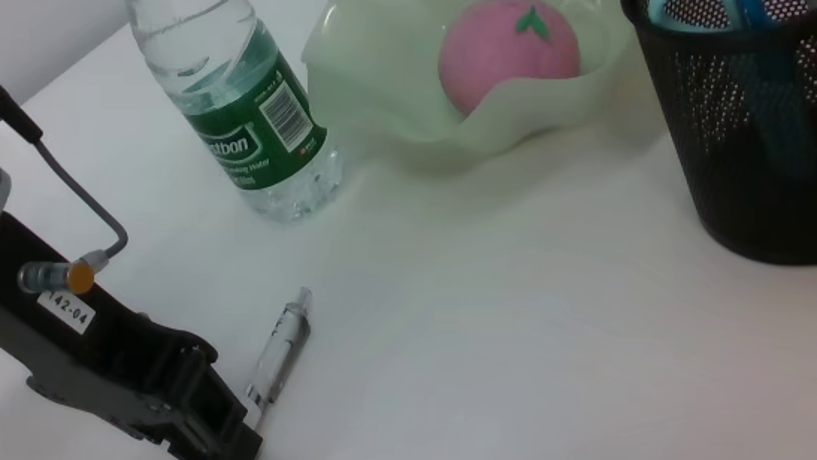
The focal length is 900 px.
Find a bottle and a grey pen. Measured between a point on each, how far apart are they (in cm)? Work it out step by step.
Bottle: pixel (211, 54), depth ~ 42.2 cm
Grey pen: pixel (284, 345), depth ~ 40.3 cm
Offset across the image ~ 13.7 cm
Depth offset = 42.2 - 40.3 = 1.9 cm
Distance = sqrt(offset across the image**2 + depth offset**2) = sqrt(13.7**2 + 1.9**2) = 13.8 cm
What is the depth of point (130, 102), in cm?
70.4
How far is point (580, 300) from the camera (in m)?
0.351
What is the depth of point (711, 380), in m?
0.301
